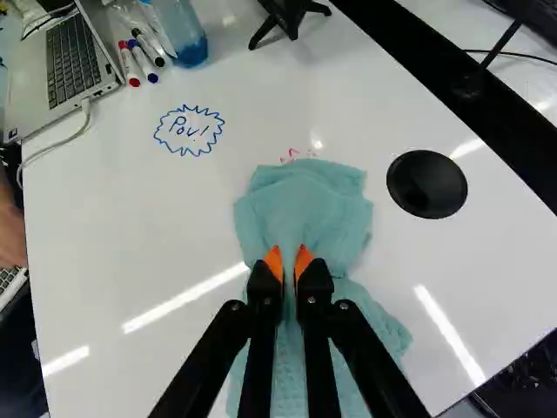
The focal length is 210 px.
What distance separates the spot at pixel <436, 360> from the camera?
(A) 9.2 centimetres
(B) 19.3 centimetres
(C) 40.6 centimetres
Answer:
B
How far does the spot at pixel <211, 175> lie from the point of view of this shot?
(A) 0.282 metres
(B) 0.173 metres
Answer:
A
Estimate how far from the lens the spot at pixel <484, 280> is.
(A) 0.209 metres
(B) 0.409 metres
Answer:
A
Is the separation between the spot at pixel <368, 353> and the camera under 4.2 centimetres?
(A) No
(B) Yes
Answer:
A
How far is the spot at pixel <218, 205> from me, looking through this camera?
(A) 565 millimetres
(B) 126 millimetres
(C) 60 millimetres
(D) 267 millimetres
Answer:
D
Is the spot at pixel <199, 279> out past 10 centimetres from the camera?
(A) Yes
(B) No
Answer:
A
